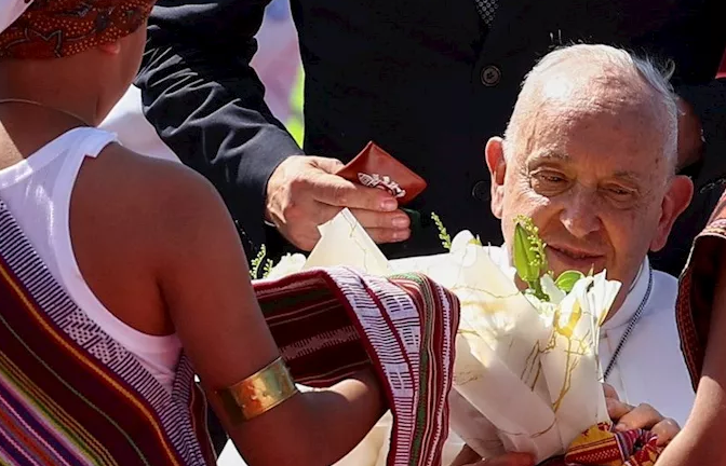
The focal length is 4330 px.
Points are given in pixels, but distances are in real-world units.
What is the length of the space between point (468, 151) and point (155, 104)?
28.6 inches

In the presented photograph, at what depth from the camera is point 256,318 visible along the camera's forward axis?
17.4 feet

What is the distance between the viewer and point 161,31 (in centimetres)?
830

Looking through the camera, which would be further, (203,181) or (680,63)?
(680,63)

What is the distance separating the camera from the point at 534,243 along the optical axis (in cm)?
649

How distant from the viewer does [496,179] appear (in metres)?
7.32

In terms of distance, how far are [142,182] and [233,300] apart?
0.18m

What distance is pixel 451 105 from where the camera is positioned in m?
7.78

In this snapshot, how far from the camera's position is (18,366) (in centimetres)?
518

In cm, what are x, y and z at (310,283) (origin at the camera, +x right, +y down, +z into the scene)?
(-7, 7, 576)

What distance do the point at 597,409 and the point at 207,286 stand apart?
45.6 inches

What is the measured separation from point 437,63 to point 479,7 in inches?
5.0

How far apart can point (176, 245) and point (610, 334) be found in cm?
228

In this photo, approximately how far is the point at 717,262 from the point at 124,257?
0.91 metres

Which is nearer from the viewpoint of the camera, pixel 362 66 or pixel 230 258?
pixel 230 258

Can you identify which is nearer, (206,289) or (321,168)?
(206,289)

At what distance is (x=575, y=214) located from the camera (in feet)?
22.9

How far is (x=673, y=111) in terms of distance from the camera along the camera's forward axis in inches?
284

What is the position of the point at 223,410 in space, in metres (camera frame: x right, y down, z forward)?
(-0.17, 0.22, 5.35)

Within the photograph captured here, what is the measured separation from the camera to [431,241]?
762cm

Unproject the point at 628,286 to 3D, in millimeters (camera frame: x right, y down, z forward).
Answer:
(447, 90, 7292)
